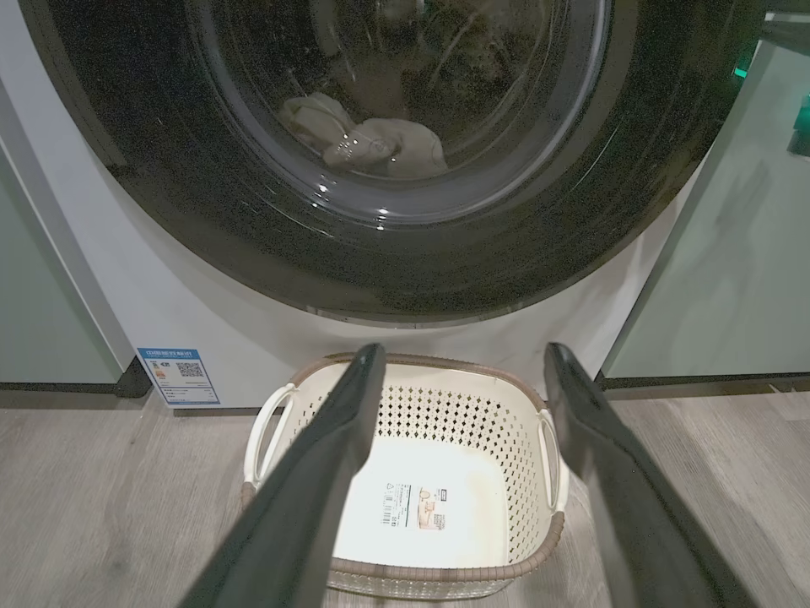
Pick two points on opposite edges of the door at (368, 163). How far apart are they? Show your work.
Physical span ≈ 44.9 cm
Opposite edges: (103, 163), (698, 163)
Span in the image = 698 - 103 = 595 px
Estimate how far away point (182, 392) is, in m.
0.52
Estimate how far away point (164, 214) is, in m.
0.32
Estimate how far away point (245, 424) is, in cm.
56.5
